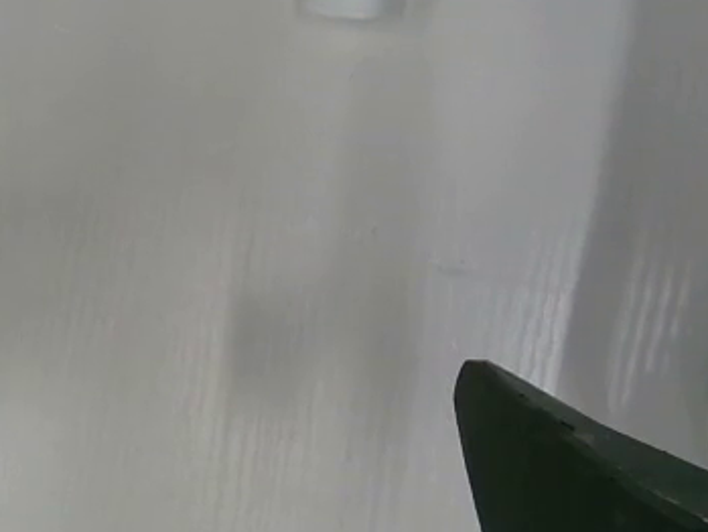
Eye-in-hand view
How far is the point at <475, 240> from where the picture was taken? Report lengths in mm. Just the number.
272
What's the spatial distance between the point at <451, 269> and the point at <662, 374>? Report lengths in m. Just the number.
0.074
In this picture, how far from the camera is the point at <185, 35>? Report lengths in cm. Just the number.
27.7
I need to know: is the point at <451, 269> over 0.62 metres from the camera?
No
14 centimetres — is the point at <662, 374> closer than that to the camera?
No
